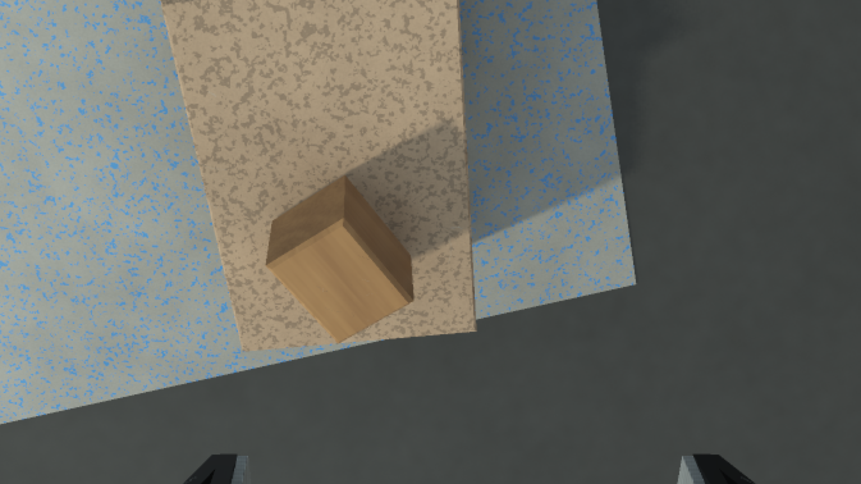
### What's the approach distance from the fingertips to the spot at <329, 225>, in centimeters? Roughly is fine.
12 centimeters.

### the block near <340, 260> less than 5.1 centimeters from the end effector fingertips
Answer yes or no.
No.

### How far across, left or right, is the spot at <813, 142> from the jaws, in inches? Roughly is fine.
6 inches to the right.

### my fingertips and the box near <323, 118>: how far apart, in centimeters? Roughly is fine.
15 centimeters.

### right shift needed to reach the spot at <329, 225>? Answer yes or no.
No.

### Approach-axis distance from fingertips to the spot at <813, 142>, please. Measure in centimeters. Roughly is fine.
21 centimeters.

